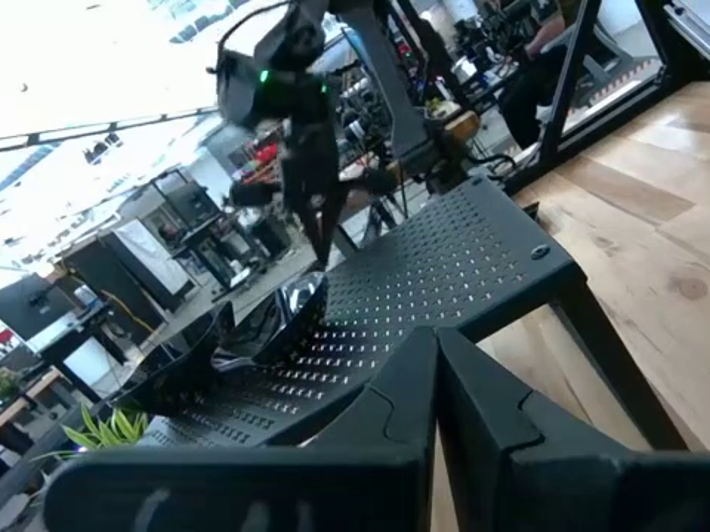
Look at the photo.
In camera coordinates, point (494, 281) has a depth of 24 cm.
Depth comparison of point (478, 287) and point (379, 179): the farther is point (379, 179).
Relative to the camera, point (333, 228) sits at a depth of 56 cm.
